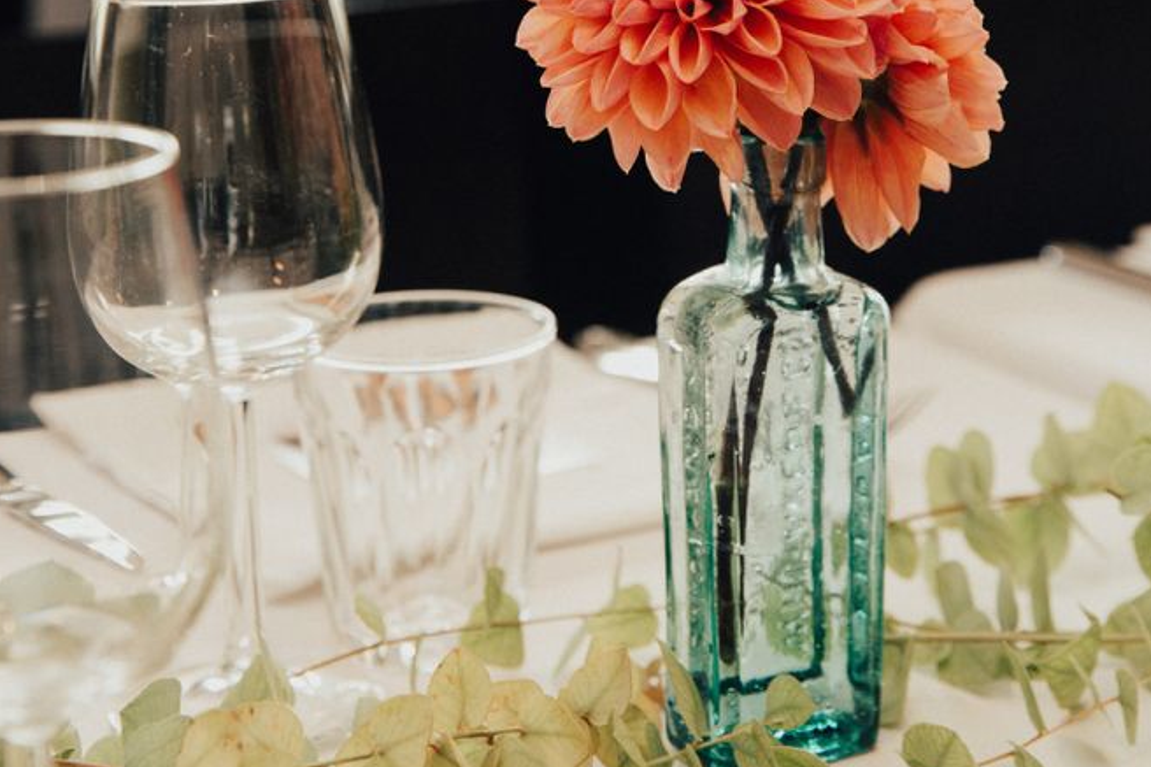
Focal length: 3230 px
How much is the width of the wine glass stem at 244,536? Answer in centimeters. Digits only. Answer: 0.7
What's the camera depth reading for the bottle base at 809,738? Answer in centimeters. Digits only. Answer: 79.9
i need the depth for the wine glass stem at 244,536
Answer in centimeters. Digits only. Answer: 83.5
